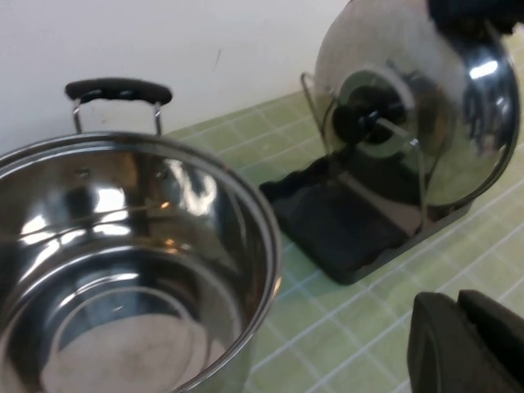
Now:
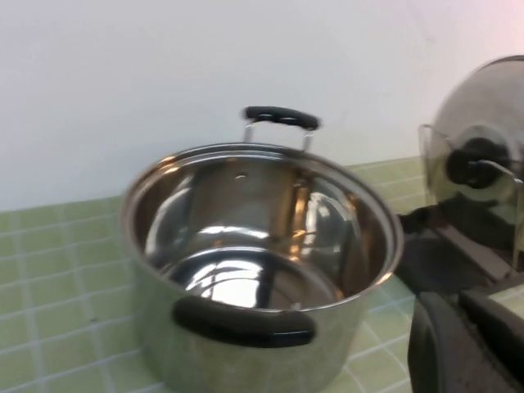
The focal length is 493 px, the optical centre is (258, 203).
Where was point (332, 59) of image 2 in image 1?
out of view
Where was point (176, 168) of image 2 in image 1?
out of view
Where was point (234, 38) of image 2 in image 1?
out of view
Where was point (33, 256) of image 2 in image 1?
out of view
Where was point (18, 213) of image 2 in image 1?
out of view
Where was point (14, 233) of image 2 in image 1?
out of view
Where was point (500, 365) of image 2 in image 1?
on the gripper
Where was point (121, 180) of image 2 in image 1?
out of view
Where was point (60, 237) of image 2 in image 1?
out of view
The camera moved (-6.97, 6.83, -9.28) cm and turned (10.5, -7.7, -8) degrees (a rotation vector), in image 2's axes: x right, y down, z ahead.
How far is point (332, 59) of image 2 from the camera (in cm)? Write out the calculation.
Same point in image 1: out of view, so can't triangulate
Depth by eye ≈ 64.1 cm
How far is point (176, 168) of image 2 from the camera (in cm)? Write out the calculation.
Same point in image 1: out of view, so can't triangulate
Depth by eye ≈ 47.5 cm
